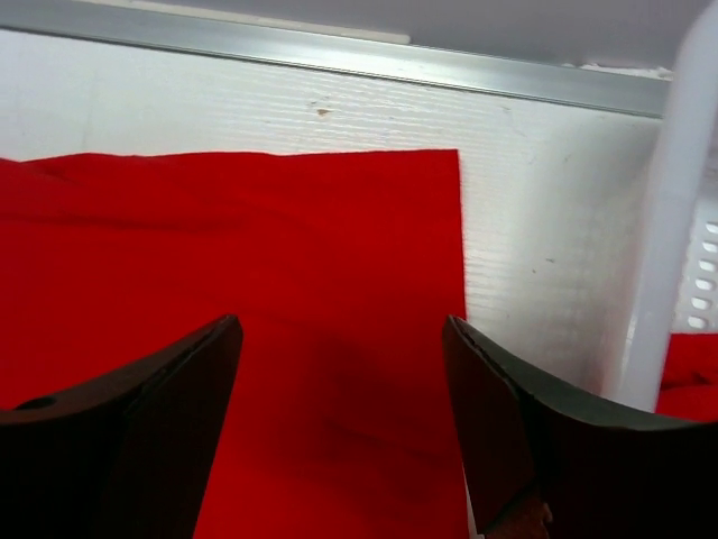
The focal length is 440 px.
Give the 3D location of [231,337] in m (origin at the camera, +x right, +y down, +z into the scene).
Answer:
(-0.040, 0.019, 0.139)

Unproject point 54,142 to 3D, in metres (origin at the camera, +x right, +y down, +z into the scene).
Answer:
(-0.170, -0.075, 0.242)

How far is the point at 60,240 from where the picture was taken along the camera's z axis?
0.24 metres

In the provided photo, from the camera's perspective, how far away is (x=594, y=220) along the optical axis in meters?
0.22

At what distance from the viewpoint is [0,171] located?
24.0 centimetres

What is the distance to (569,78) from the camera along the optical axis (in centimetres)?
23.1

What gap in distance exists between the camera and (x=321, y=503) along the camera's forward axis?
8.66 inches

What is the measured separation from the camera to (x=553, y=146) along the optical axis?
0.23 metres

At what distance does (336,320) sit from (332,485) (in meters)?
0.08

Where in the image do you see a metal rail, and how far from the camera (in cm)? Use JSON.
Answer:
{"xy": [337, 51], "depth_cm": 24.1}

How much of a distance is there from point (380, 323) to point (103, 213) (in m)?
0.16

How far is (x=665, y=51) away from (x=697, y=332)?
0.14 m

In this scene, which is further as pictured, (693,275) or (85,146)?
(85,146)

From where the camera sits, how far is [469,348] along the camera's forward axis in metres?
0.12

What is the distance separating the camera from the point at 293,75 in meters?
0.24

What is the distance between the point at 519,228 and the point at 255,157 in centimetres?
14.3
